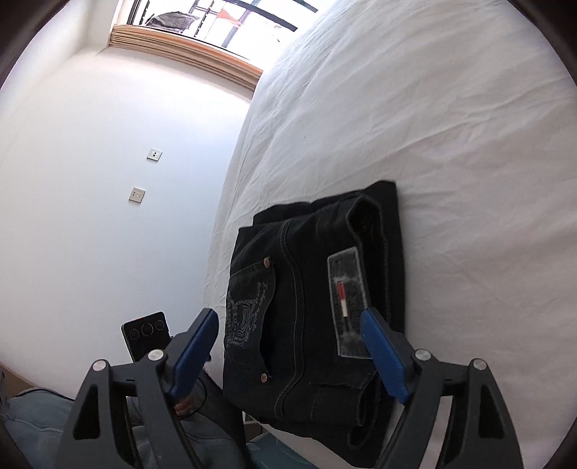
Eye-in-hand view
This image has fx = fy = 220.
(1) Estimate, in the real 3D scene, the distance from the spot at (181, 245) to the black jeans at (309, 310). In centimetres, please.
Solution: 127.7
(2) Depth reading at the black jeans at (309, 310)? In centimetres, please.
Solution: 18.9
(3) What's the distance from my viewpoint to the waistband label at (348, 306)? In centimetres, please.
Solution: 15.8
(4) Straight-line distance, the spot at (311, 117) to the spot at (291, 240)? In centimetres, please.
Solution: 24.1
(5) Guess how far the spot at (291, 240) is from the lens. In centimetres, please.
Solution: 21.2
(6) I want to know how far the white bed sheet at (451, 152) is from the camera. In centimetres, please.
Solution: 12.5
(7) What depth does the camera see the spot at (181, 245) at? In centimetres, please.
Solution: 126.7
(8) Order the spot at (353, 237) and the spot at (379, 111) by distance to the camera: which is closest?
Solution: spot at (353, 237)
